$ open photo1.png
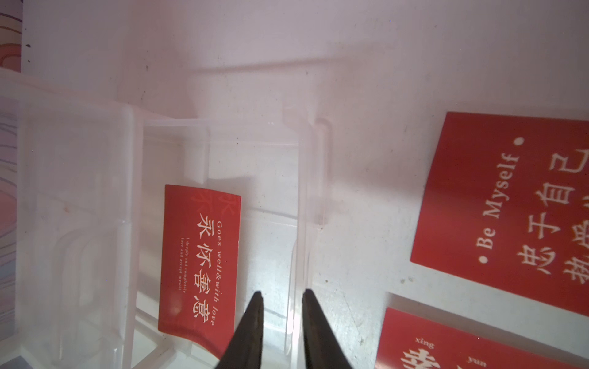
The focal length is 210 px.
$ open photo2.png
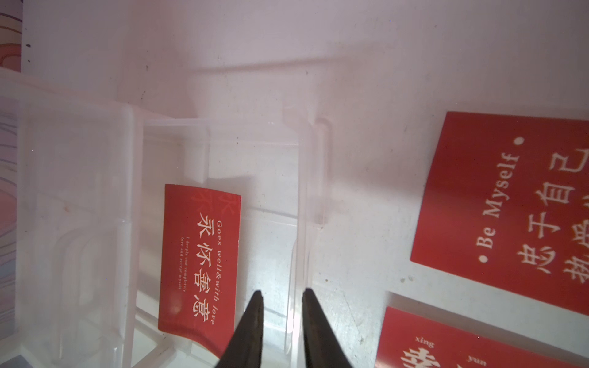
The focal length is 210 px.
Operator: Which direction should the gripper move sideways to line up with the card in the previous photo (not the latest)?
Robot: left
